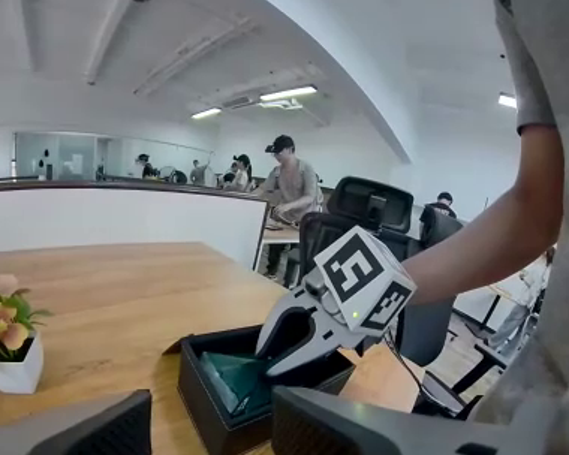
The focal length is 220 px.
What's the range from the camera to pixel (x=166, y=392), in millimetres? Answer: 223 millimetres.
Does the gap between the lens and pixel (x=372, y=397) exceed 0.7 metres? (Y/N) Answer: N.
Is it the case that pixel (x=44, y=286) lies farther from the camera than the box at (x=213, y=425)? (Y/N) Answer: Y.
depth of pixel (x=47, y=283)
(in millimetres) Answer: 338 millimetres.
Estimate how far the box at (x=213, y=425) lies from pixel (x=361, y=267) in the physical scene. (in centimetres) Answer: 21.2 centimetres.
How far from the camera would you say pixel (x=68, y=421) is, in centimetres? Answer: 3.5 centimetres.
